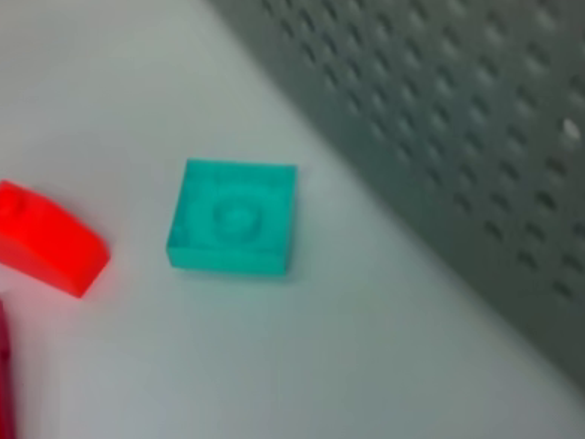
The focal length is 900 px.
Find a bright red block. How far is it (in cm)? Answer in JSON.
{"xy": [41, 235], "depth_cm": 23.9}
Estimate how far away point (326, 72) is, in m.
0.224
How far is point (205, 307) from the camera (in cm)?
24.2
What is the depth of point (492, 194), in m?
0.187
